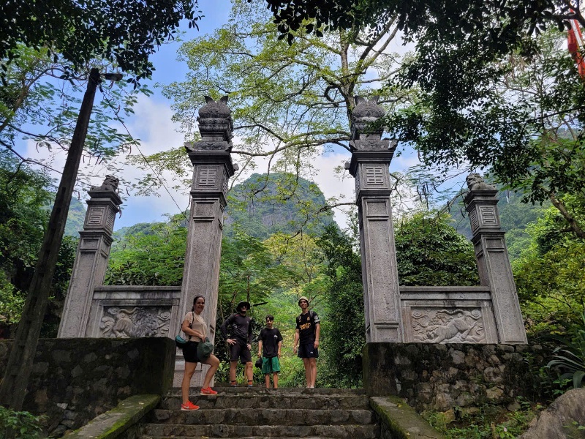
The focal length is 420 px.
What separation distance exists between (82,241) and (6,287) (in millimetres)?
6156

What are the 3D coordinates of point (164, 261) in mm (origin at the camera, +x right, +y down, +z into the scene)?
(-3447, 1136, 11359)

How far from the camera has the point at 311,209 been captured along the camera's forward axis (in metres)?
14.0

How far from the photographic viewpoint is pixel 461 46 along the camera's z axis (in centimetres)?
625

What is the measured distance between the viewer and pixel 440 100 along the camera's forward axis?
6520 mm

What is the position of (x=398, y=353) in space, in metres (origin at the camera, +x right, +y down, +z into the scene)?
(1.29, 1.62, 5.09)

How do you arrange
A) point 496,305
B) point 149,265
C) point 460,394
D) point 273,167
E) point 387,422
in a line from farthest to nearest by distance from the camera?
point 273,167
point 149,265
point 496,305
point 460,394
point 387,422

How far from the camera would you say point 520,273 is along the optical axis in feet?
30.7

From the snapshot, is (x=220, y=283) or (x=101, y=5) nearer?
(x=101, y=5)

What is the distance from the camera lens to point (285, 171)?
14672 millimetres

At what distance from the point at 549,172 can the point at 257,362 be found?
5.52 metres

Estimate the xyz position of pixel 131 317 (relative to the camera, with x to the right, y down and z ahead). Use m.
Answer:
(-2.76, 1.68, 7.23)

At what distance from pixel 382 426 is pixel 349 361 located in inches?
315

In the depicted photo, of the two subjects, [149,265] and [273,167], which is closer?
[149,265]

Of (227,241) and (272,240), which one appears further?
(272,240)

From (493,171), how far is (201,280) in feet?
17.0

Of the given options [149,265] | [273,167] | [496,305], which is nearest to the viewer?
[496,305]

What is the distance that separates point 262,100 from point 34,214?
7658 mm

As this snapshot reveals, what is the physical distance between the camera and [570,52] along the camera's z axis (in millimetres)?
6414

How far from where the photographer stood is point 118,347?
4977 mm

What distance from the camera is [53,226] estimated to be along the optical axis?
422 cm

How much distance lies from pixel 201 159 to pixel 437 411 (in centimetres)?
576

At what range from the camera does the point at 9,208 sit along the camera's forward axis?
39.0 feet
